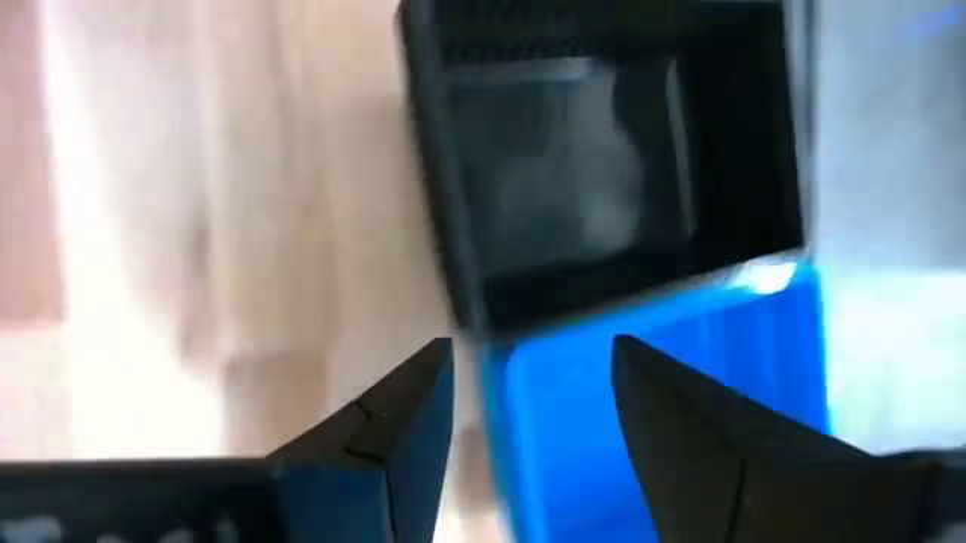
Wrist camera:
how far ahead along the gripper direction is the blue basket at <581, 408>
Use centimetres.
Something like 10.1 cm.
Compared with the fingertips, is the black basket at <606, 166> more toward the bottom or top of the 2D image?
The black basket at <606, 166> is closer to the top edge than the fingertips.
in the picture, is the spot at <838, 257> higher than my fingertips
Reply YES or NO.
YES.
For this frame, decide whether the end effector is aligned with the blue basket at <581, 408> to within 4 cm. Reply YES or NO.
NO
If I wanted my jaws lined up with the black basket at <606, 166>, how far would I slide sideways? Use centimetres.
It comes to 4.2 cm to the right.
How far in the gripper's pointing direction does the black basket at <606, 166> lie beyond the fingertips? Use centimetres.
13.7 cm along the approach axis.
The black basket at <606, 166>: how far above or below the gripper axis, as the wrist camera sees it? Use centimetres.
2.2 cm up relative to the gripper axis.
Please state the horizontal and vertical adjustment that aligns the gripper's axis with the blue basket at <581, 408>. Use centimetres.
The gripper should go 3.2 cm to the right and 8.6 cm down.
